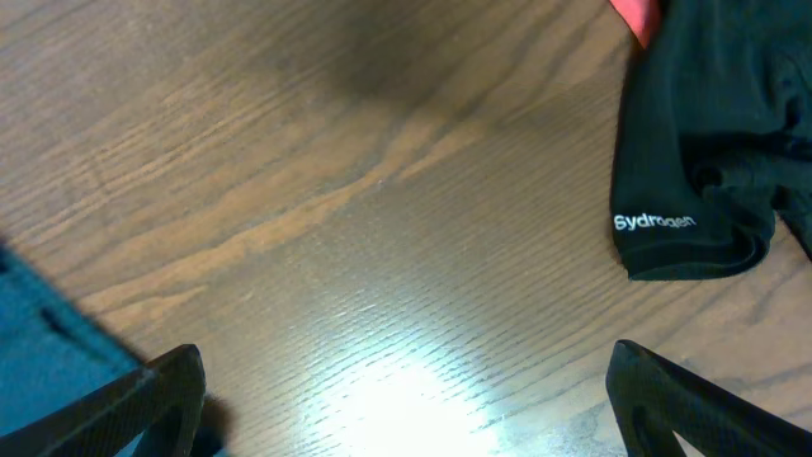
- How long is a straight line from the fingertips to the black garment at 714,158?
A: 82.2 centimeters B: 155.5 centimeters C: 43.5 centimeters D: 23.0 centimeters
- D
